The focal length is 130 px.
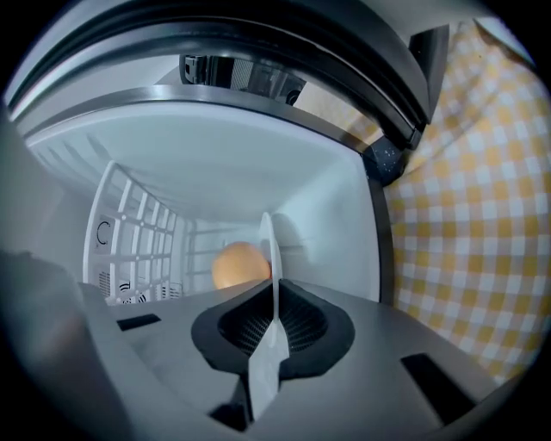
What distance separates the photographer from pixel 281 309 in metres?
0.096

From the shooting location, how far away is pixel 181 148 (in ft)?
0.203

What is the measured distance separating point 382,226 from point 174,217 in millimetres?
253

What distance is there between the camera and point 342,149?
73mm

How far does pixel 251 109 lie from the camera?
5.6 cm

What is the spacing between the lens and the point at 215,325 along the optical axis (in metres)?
0.046

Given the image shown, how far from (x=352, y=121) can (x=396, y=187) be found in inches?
4.32

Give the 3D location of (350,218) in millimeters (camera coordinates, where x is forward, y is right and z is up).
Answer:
(75, 46, 0)

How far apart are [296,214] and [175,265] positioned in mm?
214

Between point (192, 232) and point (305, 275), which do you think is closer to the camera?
point (305, 275)

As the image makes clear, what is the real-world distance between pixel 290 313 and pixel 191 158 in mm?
130

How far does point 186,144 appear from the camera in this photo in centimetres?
6.0

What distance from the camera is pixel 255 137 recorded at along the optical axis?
0.062 m

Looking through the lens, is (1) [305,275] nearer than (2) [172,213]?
Yes

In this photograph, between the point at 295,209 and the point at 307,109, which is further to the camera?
the point at 307,109

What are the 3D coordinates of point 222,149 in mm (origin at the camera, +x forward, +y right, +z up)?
(68, -32, 40)

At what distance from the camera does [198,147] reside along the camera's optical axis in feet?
0.210

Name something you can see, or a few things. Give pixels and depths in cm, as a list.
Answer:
- orange food (240, 264): 11.2 cm
